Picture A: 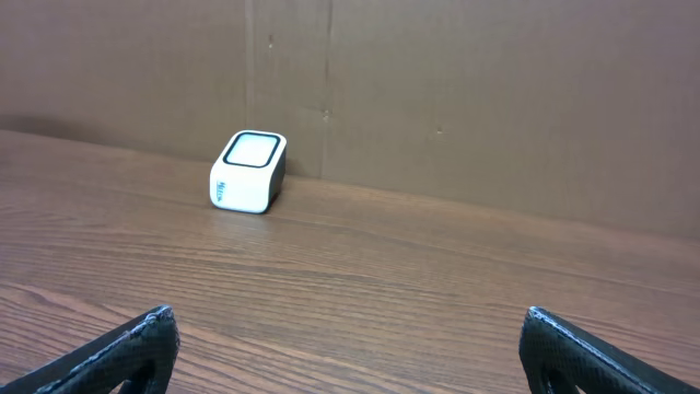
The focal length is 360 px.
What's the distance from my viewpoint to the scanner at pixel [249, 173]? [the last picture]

0.504 metres

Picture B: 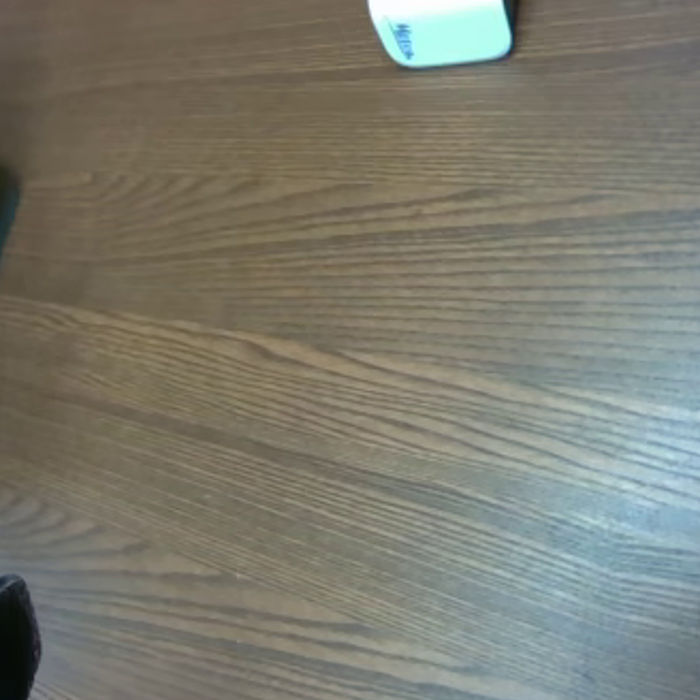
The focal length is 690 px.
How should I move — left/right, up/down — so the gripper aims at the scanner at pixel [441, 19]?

0.044 metres to the right and 0.087 metres up

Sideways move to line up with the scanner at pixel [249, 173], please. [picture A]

0.140 metres to the left

